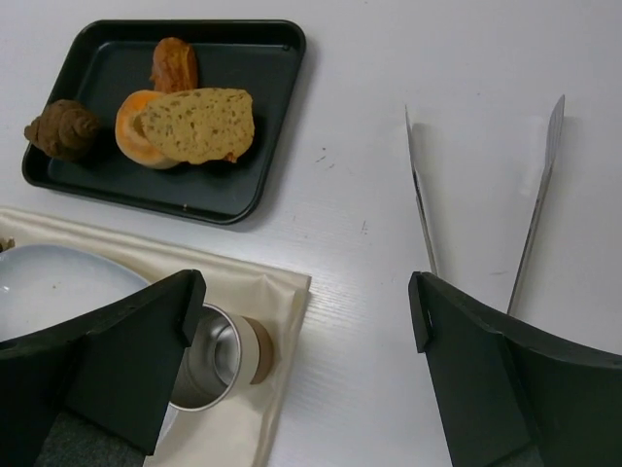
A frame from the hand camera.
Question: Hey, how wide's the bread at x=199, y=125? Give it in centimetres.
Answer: 7.5 centimetres.

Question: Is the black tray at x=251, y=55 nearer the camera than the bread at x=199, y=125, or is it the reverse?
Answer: The bread.

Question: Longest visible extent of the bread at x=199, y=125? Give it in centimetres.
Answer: 10.7 centimetres.

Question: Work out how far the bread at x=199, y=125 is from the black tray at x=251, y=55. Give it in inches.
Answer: 5.0 inches.

